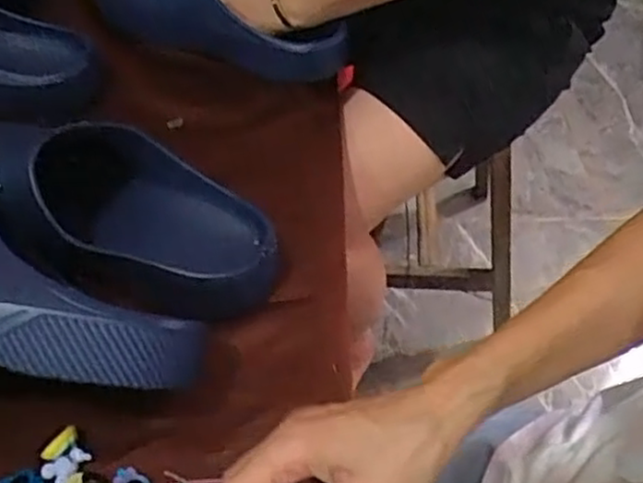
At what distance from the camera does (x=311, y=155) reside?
0.664 meters

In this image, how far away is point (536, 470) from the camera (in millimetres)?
523

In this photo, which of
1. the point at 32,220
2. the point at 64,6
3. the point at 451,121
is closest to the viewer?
the point at 32,220

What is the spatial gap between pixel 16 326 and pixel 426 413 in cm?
22.1

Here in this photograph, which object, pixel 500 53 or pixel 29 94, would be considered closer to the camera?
pixel 29 94

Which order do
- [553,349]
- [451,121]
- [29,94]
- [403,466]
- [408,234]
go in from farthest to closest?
[408,234], [451,121], [29,94], [553,349], [403,466]

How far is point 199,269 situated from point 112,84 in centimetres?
27.6

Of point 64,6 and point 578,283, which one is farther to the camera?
point 64,6

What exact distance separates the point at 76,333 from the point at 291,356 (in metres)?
0.154

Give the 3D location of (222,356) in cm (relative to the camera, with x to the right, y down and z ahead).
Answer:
(-6.6, 7.7, 49.0)

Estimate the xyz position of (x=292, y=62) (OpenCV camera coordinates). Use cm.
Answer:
(-2.7, -17.1, 68.4)

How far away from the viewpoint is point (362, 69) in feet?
2.353

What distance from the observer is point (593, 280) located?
404 mm

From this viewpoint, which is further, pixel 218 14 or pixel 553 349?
pixel 218 14

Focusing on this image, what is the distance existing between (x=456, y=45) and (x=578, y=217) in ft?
2.878

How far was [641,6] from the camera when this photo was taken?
6.790 feet

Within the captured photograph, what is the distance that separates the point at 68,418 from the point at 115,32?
41.3cm

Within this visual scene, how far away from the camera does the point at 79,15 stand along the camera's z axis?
0.723m

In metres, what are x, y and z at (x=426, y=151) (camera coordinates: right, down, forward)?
(0.110, -0.093, 0.751)

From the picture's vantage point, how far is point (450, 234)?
4.773 feet

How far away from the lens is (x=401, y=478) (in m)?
0.348

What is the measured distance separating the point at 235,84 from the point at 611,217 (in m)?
1.086

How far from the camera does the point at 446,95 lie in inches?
30.64
